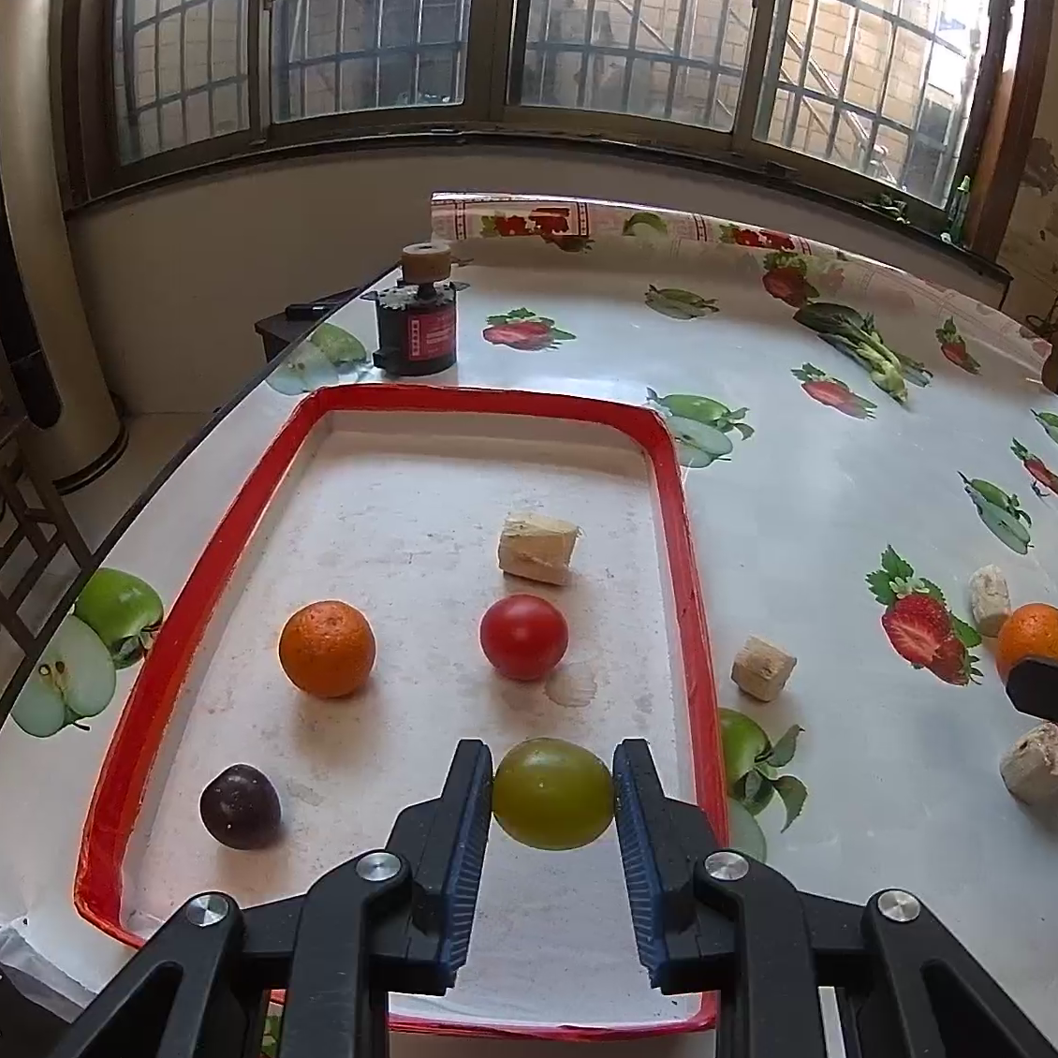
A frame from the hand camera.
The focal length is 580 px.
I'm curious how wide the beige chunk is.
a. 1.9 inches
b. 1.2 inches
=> b. 1.2 inches
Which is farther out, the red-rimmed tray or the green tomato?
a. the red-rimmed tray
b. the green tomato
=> a. the red-rimmed tray
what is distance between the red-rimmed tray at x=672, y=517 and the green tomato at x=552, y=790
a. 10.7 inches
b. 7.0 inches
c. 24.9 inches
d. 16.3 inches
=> b. 7.0 inches
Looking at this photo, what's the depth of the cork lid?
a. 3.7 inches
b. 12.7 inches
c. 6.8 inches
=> b. 12.7 inches
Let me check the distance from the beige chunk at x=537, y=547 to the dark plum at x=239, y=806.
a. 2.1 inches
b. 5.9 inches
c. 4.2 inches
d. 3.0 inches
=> b. 5.9 inches
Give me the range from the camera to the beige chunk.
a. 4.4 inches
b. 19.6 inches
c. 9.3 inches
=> c. 9.3 inches
